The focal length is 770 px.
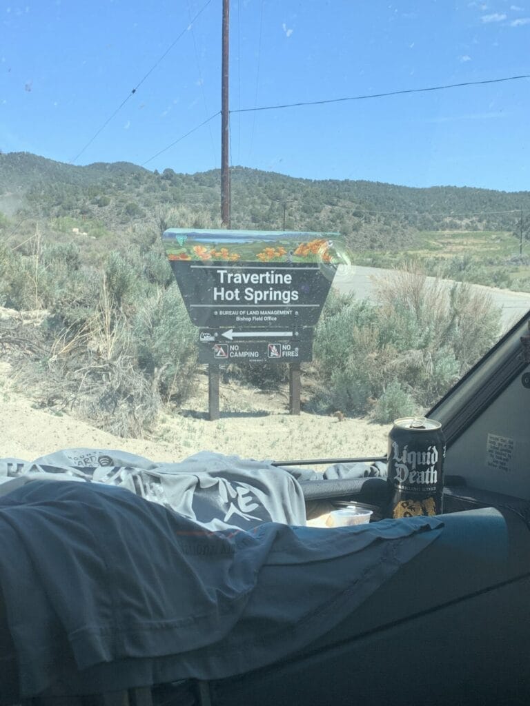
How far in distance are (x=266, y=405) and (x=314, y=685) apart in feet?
22.0

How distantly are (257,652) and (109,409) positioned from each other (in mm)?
5479

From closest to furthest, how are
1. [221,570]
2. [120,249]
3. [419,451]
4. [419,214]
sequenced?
[221,570]
[419,451]
[419,214]
[120,249]

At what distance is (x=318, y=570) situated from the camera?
178cm

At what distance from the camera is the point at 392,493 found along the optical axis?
2473 millimetres

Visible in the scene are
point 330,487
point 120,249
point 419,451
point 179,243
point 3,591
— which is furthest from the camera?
point 120,249

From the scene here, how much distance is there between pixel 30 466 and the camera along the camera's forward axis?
2.70m

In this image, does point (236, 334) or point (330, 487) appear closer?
point (330, 487)

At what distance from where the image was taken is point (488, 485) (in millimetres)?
2832

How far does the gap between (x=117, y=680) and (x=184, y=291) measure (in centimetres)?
665

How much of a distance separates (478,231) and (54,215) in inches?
399

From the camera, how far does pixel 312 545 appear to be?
1.86m

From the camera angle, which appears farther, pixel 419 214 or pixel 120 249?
pixel 120 249

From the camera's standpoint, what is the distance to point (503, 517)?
2141 millimetres

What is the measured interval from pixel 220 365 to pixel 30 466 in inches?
212

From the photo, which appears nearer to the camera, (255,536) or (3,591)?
(3,591)

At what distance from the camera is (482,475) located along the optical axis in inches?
113

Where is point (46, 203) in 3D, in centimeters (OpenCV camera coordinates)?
(-350, -239, 1240)

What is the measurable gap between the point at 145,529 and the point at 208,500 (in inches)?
42.9

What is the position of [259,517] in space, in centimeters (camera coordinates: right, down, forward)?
(-2, 56, 263)

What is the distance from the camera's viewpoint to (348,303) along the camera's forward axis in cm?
1005

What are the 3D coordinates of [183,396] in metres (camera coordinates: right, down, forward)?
(-0.85, 0.45, 8.06)

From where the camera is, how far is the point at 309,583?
1749 mm
